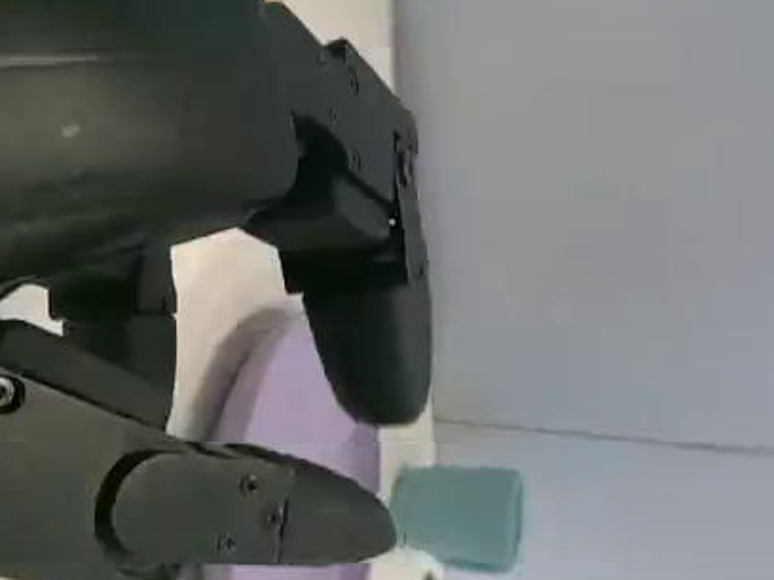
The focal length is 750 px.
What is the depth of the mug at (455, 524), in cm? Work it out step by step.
Actual size ~ 8.8 cm
Edges: (454, 568), (457, 468)
Size in the image = sqrt((457 - 454)**2 + (568 - 468)**2) = 100 px
Depth = focal length * actual size / size in the image = 750 * 8.8 / 100 = 66.0 cm
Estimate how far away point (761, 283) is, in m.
0.549
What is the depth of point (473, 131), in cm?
58.7
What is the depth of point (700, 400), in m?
0.615
